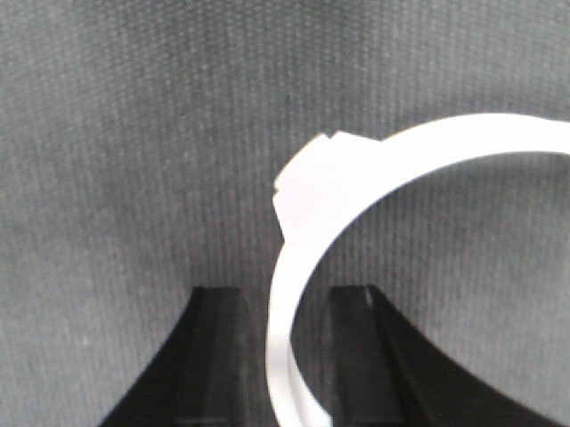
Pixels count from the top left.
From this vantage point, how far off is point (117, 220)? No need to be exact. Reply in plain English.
Measured from the camera, point (117, 220) is 0.12 m away.
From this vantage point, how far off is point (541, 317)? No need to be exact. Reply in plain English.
Measured from the camera, point (541, 317) is 0.12 m away.
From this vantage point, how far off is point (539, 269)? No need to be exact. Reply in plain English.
Measured from the camera, point (539, 269) is 0.12 m away.
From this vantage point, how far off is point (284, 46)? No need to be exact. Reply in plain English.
Measured from the camera, point (284, 46) is 0.10 m away.
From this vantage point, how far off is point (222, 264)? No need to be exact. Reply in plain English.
Measured from the camera, point (222, 264) is 0.12 m away.
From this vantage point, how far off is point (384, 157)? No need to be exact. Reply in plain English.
Measured from the camera, point (384, 157) is 0.10 m away.
